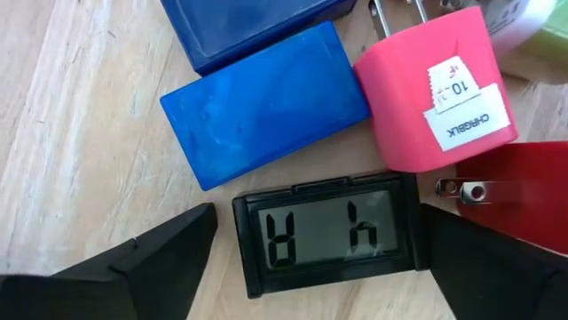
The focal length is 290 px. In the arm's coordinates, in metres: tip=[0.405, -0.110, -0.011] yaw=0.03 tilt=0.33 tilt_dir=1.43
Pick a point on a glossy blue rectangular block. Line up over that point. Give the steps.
Glossy blue rectangular block: at (266, 101)
Going straight down, the gripper lands at: (312, 212)
Offset right in the image ≈ -0.017 m
Offset up in the image ≈ 0.038 m
Image right, in the arm's axes = (cos(yaw), sin(yaw)) = (cos(0.03), sin(0.03)) = (1.000, 0.030)
Image up, in the arm's axes = (-sin(yaw), cos(yaw)) = (-0.030, 1.000)
Move = offset right × image right + offset up × image up = -0.017 × (1.000, 0.030) + 0.038 × (-0.030, 1.000) = (-0.018, 0.037) m
Goal = tip + move = (0.405, -0.110) + (-0.018, 0.037) = (0.387, -0.073) m
Distance to move = √((-0.018)² + 0.037²) = 0.041 m
Already lined up (within 0.02 m)? 0.041 ≥ 0.02, so no
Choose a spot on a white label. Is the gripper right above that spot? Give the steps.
White label: at (435, 89)
Going straight down, the gripper lands at: (312, 212)
Offset right in the image ≈ 0.025 m
Offset up in the image ≈ 0.038 m
Image right, in the arm's axes = (cos(yaw), sin(yaw)) = (cos(0.03), sin(0.03)) = (1.000, 0.030)
Image up, in the arm's axes = (-sin(yaw), cos(yaw)) = (-0.030, 1.000)
Move = offset right × image right + offset up × image up = 0.025 × (1.000, 0.030) + 0.038 × (-0.030, 1.000) = (0.024, 0.039) m
Goal = tip + move = (0.405, -0.110) + (0.024, 0.039) = (0.429, -0.071) m
Distance to move = √(0.024² + 0.039²) = 0.046 m
Lined up (within 0.02 m)? 0.046 ≥ 0.02, so no
